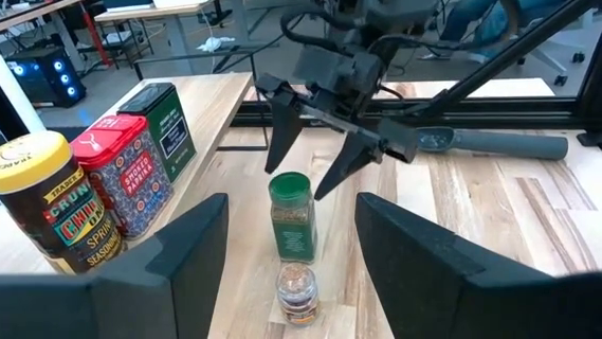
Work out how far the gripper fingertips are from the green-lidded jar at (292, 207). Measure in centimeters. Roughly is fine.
25 centimeters
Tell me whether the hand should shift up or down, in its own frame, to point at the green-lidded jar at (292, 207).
down
